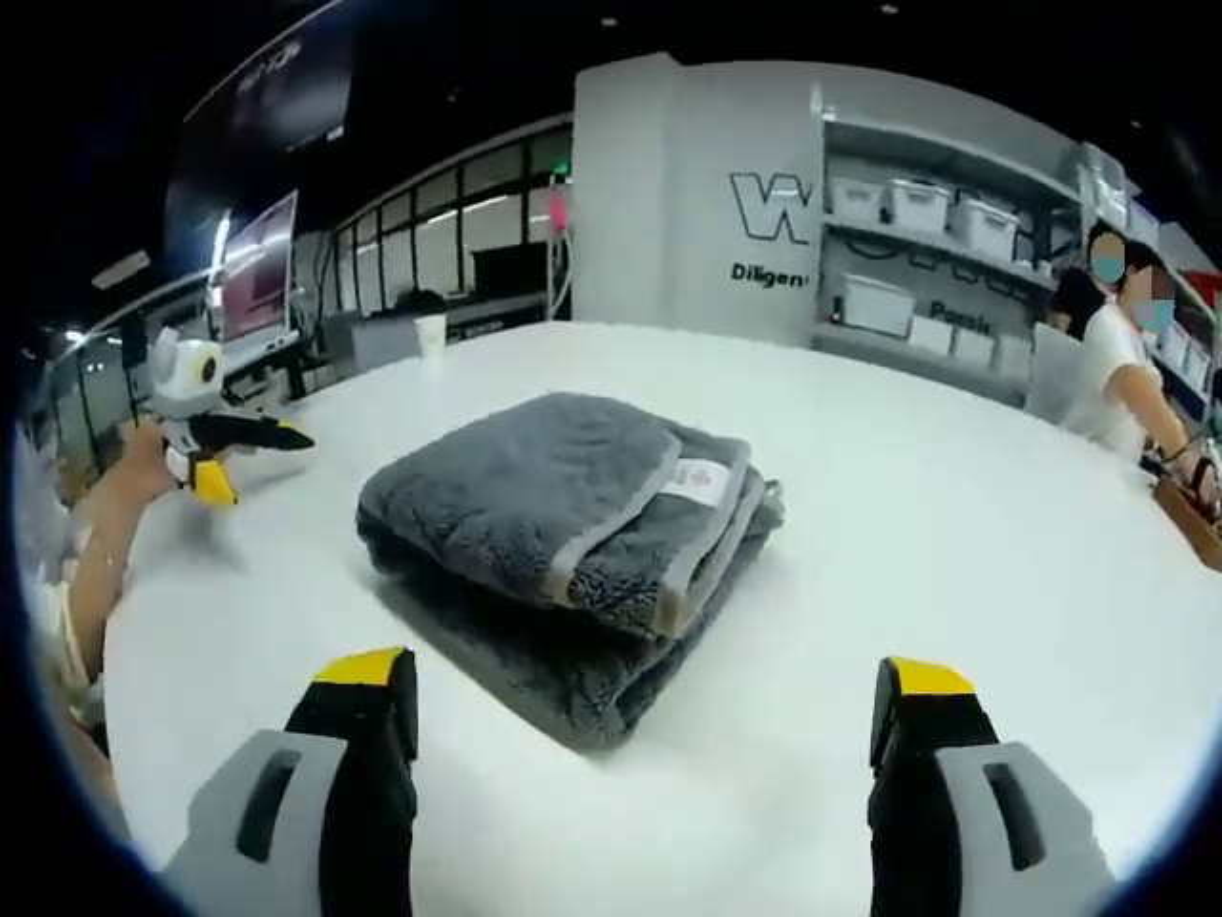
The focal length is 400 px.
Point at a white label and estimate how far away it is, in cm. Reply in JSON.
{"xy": [699, 482], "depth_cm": 19.0}
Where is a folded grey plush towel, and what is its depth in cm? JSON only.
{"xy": [573, 545], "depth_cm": 13.2}
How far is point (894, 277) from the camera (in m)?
1.804
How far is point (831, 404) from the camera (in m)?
0.500
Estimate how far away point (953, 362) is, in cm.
146.5
